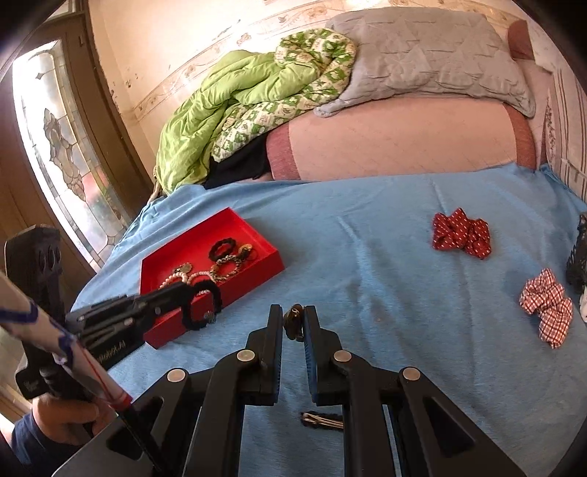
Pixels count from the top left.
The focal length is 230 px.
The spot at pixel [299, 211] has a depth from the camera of 45.0 centimeters.
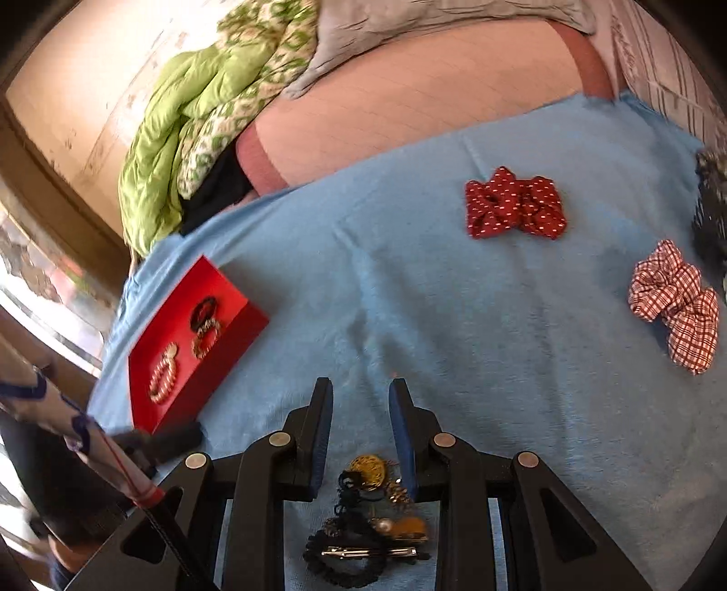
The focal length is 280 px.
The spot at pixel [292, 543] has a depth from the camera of 14.3 centimeters.
